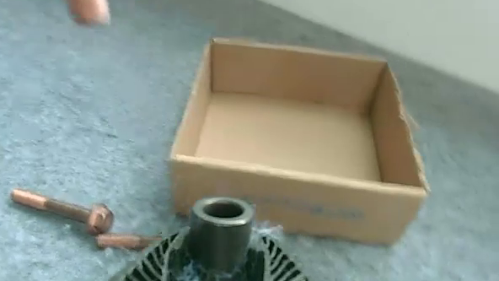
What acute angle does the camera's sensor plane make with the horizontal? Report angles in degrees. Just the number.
47
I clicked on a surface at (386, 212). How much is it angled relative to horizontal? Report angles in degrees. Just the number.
90
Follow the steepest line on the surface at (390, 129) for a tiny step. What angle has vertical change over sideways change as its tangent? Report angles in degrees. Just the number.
87
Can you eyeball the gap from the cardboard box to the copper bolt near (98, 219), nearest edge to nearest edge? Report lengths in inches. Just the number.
1.6
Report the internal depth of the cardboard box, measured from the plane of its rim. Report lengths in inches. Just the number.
2.1
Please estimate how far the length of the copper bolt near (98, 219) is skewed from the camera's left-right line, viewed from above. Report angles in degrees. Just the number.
23
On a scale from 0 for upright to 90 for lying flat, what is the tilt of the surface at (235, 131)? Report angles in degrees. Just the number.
87
